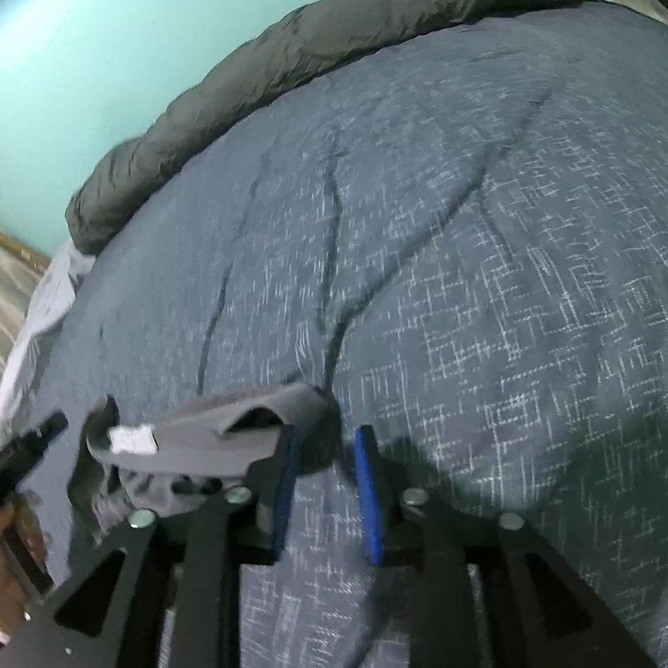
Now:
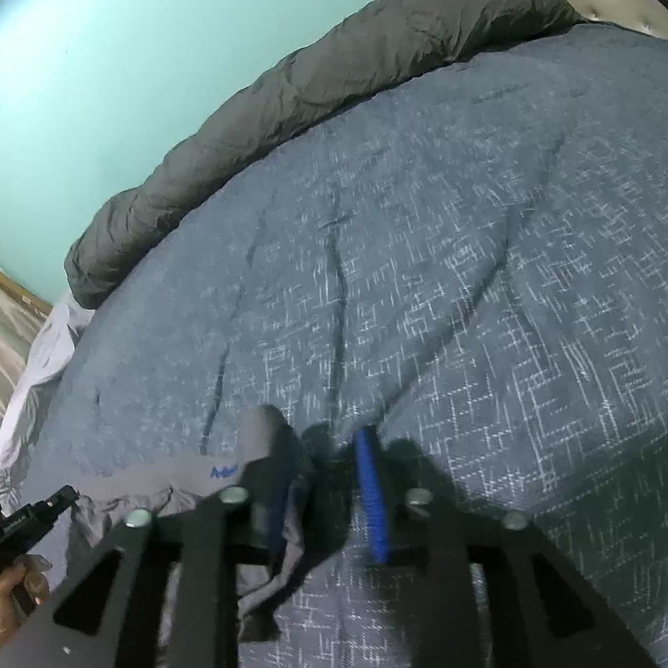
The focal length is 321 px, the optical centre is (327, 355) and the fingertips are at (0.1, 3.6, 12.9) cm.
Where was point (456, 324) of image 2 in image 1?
[433, 229]
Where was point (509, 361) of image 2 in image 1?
[478, 257]
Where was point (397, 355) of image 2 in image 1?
[381, 251]
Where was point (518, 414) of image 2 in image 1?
[485, 297]
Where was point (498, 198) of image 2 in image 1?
[479, 135]
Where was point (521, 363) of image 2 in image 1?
[488, 258]
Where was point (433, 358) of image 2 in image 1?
[413, 255]
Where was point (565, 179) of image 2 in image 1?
[544, 125]
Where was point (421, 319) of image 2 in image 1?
[403, 225]
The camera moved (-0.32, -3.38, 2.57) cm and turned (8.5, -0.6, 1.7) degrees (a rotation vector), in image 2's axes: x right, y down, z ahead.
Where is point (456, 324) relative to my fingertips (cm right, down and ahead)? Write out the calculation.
In image 1: (433, 229)
Lens distortion: too large to triangulate
Estimated depth ≈ 15.3 cm
Right of the camera ≈ 6.6 cm
Down from the camera ≈ -1.6 cm
Offset = (right, down, depth) - fingertips = (6.6, -1.6, 15.3) - (0.1, 3.6, 12.9) = (6.5, -5.2, 2.4) cm
Between the fingers? no
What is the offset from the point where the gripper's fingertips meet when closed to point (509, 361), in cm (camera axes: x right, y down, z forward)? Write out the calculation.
In image 1: (478, 257)
Lens distortion: too large to triangulate
Estimated depth ≈ 12.7 cm
Right of the camera ≈ 8.2 cm
Down from the camera ≈ 0.3 cm
Offset = (right, down, depth) - fingertips = (8.2, 0.3, 12.7) - (0.1, 3.6, 12.9) = (8.1, -3.3, -0.2) cm
Between the fingers? no
